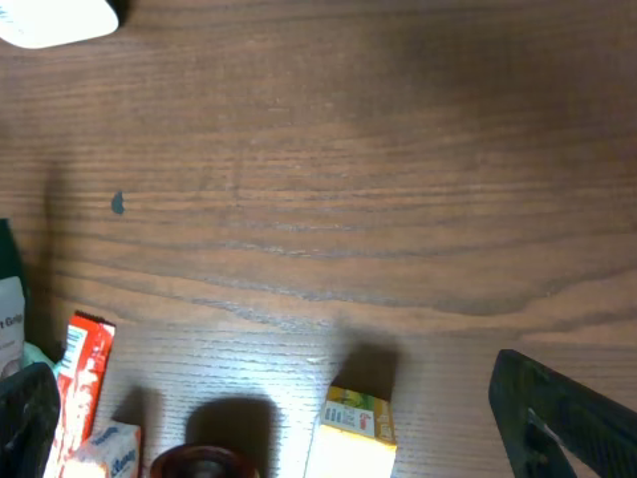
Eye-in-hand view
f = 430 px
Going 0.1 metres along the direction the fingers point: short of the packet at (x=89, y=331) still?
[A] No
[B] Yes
[B] Yes
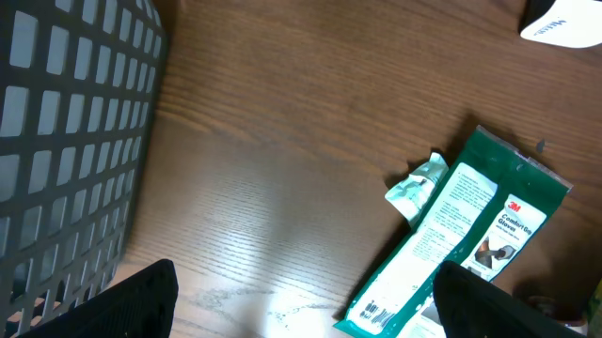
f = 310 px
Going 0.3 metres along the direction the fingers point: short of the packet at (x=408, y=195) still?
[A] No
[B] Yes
[A] No
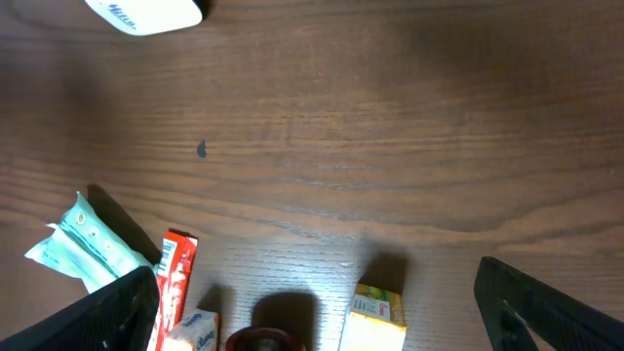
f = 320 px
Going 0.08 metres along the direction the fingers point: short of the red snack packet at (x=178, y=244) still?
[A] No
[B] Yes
[B] Yes
